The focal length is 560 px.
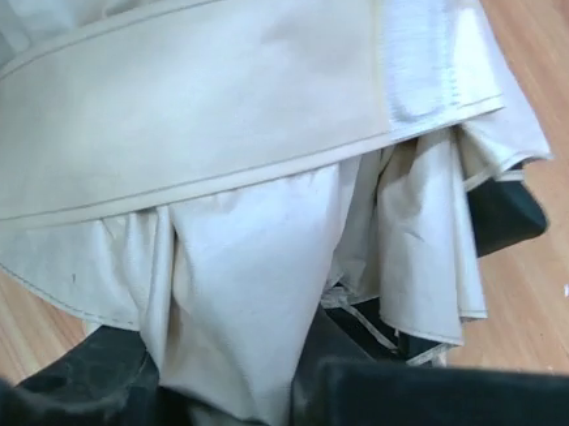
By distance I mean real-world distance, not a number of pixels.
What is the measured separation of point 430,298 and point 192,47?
60 millimetres

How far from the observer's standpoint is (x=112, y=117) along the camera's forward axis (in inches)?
3.51

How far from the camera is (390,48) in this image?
9.2 cm

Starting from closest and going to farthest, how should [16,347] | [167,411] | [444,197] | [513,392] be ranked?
[513,392] → [167,411] → [444,197] → [16,347]

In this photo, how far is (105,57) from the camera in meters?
0.09

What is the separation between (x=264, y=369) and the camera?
81mm

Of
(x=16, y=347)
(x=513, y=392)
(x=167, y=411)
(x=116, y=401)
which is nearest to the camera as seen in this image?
(x=513, y=392)

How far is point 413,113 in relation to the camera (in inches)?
3.67

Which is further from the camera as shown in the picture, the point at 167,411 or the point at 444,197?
the point at 444,197

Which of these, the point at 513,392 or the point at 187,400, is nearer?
the point at 513,392

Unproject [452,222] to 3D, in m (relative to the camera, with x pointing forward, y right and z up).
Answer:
(0.104, 0.031, -0.002)

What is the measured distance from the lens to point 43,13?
9.9 cm

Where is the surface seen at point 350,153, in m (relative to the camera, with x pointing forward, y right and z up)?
(0.088, 0.010, 0.009)

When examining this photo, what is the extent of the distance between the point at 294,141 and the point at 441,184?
3.2 cm

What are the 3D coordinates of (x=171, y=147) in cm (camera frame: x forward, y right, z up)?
(8.6, -1.8, 1.0)

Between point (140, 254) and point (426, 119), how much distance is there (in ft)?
0.17

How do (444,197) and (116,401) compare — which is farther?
(444,197)

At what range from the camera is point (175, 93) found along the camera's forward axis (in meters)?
0.09

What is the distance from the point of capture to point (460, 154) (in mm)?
105

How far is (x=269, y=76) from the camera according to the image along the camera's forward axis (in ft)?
0.28

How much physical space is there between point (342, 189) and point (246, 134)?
0.02 m

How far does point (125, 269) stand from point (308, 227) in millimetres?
31
